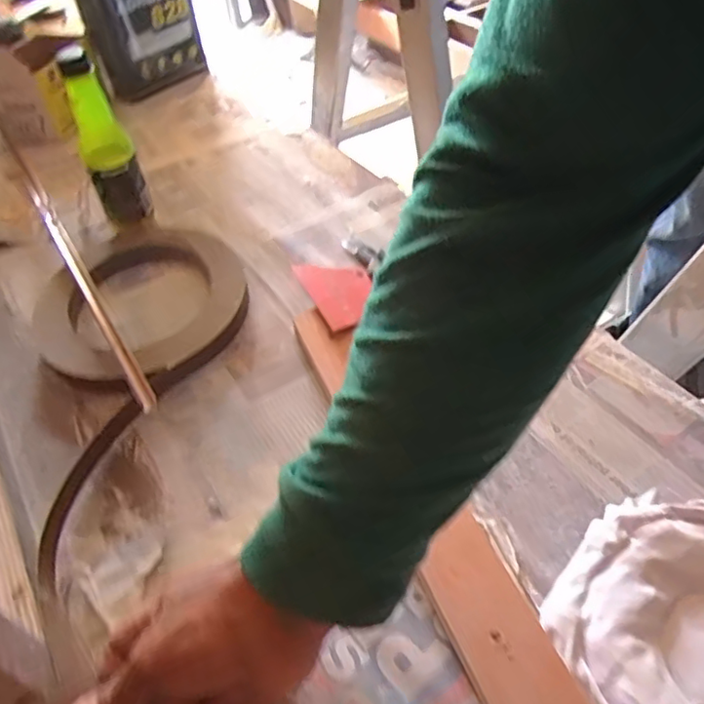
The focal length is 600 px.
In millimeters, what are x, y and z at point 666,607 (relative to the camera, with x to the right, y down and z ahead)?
(194, 158, 370)

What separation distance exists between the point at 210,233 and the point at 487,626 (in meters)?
0.502

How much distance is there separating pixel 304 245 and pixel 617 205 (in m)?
0.471

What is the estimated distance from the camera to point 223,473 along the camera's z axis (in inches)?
18.70

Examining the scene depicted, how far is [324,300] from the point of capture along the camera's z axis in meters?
0.604

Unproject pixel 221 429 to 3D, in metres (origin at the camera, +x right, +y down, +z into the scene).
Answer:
(-0.109, 0.065, 0.504)

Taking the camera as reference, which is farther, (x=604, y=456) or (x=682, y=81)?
(x=604, y=456)

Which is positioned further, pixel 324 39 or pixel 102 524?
pixel 324 39

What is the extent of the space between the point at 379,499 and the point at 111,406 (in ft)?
1.097

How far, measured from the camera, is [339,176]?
768 mm

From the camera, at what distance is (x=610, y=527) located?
1.313 feet

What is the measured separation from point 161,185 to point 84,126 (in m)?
0.149

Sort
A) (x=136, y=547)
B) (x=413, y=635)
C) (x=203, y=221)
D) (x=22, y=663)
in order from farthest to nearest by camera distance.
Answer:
(x=203, y=221) → (x=136, y=547) → (x=413, y=635) → (x=22, y=663)

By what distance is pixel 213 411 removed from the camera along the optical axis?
1.685ft

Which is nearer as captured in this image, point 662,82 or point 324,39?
point 662,82

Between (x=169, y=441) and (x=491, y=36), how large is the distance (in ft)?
1.272

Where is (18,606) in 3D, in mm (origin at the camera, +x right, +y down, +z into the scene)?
(-213, 162, 383)

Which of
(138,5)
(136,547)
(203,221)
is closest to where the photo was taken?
(136,547)

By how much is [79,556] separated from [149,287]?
30.8 cm

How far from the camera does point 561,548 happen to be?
41.6 cm

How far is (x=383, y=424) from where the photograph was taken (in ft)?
0.884

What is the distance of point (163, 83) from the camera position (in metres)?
0.961

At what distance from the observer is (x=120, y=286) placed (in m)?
0.646
